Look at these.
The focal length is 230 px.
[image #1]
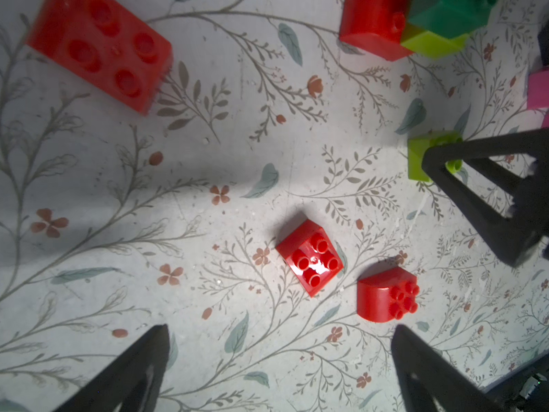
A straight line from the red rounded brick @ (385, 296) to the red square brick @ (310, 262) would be 86 mm long.
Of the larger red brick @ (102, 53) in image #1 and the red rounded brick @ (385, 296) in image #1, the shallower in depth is the larger red brick.
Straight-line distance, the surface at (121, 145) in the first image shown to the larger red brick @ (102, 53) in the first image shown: 39 mm.
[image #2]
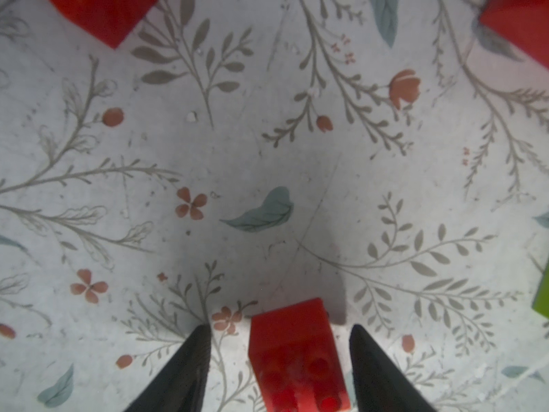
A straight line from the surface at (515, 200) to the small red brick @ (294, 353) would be 105 mm long.
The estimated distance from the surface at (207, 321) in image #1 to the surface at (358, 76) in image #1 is 187 mm.
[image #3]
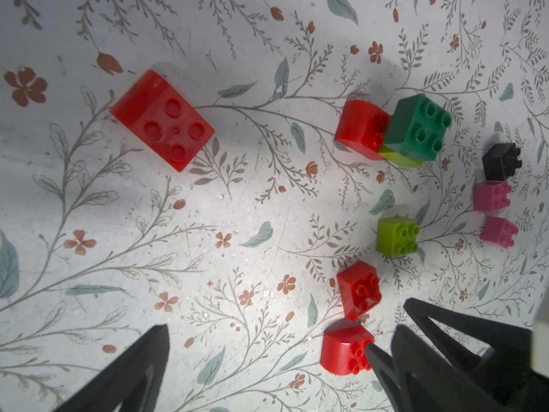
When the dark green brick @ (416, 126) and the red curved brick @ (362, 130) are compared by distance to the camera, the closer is the dark green brick.
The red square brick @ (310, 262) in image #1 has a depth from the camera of 147 mm.
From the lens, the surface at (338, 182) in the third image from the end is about 170 mm away.
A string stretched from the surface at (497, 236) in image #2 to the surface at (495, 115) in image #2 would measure 46 mm.
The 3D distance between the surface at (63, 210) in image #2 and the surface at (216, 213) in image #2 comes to 58 mm.
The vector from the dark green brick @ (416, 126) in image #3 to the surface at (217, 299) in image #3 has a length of 182 mm.
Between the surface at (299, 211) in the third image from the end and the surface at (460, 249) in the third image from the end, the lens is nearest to the surface at (299, 211) in the third image from the end.
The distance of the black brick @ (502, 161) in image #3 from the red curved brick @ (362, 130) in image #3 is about 219 mm.
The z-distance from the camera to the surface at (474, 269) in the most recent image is 314 mm.
